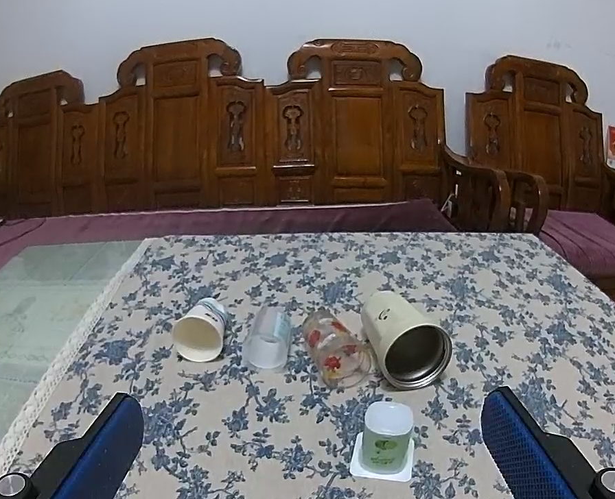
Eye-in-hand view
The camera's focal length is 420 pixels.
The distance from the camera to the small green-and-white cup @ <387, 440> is 35.4 cm.
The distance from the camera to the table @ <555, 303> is 67.5 cm.
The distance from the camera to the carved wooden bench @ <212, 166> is 160.0 cm.
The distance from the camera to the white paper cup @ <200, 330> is 53.8 cm.
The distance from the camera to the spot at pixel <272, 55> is 154.6 cm.
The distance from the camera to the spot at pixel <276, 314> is 56.1 cm.
